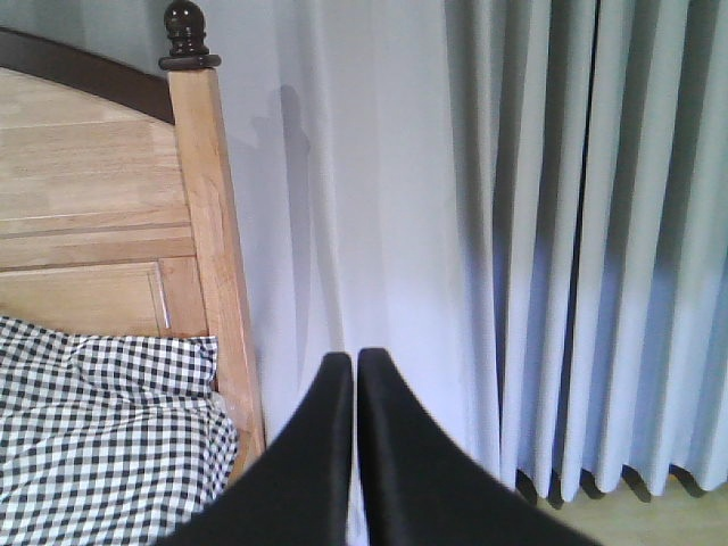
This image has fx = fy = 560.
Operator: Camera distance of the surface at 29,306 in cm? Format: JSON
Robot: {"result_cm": 96.8}
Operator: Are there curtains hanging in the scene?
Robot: Yes, there are.
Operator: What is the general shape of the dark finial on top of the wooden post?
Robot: Rounded, like a ball
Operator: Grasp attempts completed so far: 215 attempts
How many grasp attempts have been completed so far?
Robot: 215 attempts
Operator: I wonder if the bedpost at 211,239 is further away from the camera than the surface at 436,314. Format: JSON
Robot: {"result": false}
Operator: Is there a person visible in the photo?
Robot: No, there is not.
